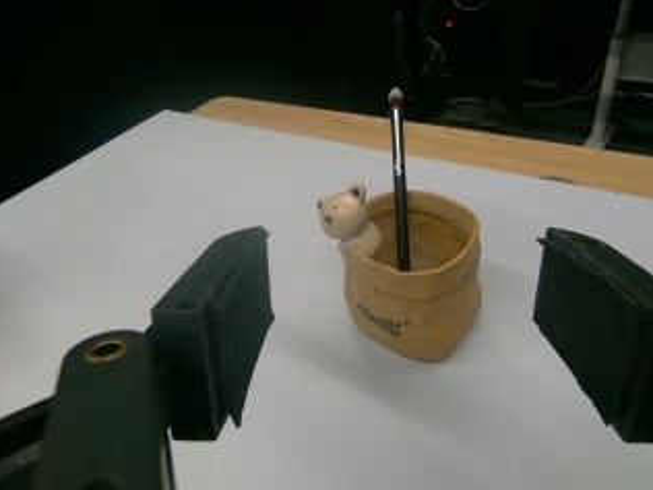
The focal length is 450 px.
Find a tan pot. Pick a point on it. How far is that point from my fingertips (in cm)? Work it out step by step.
Where the fingertips would meet: at (400, 267), depth ≈ 11.2 cm
Tan pot: at (412, 309), depth ≈ 23.8 cm
Forward = object depth − fingertip depth = 23.8 − 11.2 = 12.6 cm
Right of the fingertips ≈ 1.6 cm
Down from the fingertips ≈ 2.9 cm
Distance = √(forward² + right² + down²) = √(12.6² + 1.6² + 2.9²) = 13.0 cm
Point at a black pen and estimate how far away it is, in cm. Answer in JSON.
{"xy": [403, 257], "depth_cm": 26.8}
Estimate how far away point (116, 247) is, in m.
0.417
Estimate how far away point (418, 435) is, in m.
0.239
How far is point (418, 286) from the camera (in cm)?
22.7
